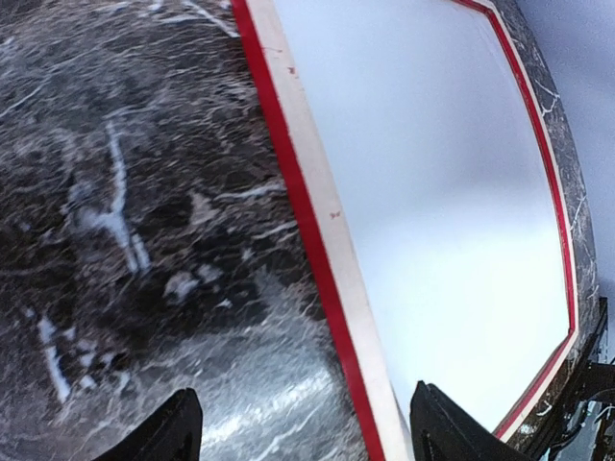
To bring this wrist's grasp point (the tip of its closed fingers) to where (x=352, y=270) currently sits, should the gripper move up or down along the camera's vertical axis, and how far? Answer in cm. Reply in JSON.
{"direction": "up", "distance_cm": 3.6}

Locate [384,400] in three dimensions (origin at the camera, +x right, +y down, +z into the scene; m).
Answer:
(0.046, 0.091, 0.158)

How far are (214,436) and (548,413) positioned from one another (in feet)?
1.406

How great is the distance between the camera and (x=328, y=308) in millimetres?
163

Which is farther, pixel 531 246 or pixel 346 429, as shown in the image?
pixel 531 246

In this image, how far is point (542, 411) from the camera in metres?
0.291

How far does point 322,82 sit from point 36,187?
16.2cm

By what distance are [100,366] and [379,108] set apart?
8.35 inches

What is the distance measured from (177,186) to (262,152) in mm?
46

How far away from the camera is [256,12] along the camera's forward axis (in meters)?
0.145

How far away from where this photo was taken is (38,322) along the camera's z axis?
0.355 ft

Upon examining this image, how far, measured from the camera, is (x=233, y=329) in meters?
0.148

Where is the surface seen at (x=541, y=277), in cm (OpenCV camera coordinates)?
(25.6, 4.8, 28.2)

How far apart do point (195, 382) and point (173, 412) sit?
0.220 feet

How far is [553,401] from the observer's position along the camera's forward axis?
31.0 centimetres

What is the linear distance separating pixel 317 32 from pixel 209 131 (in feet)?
0.332

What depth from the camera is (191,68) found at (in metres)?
0.148

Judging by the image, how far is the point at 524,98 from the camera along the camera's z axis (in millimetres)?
300

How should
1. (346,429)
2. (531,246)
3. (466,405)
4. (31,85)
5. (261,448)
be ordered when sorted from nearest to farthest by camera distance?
(31,85), (261,448), (346,429), (466,405), (531,246)

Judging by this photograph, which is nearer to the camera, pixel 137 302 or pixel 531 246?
pixel 137 302

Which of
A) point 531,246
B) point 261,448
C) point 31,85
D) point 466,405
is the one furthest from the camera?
point 531,246

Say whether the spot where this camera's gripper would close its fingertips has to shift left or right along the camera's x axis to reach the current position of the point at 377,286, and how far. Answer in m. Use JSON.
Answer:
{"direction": "right", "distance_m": 0.043}

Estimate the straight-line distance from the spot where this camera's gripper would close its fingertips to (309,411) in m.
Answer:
0.080

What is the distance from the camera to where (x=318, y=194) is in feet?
0.494

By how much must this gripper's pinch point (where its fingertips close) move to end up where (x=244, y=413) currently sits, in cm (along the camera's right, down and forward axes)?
(-2.9, 3.6, 5.3)

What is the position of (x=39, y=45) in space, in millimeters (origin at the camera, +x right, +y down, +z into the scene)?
(-131, -94, 112)
